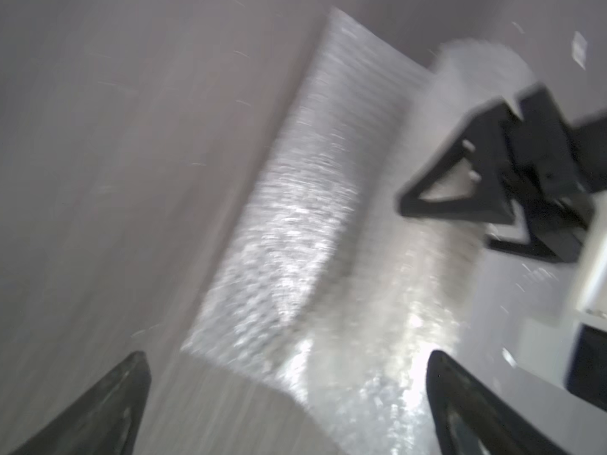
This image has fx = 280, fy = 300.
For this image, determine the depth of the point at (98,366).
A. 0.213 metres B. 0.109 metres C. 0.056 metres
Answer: A. 0.213 metres
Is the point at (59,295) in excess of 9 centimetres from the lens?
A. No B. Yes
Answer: B. Yes
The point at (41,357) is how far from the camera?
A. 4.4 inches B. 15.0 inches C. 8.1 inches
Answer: C. 8.1 inches
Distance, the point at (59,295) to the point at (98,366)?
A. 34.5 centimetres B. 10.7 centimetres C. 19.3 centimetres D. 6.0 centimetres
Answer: D. 6.0 centimetres
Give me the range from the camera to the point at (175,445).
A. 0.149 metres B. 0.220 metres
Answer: B. 0.220 metres
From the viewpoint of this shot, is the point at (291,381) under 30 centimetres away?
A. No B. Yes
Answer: B. Yes
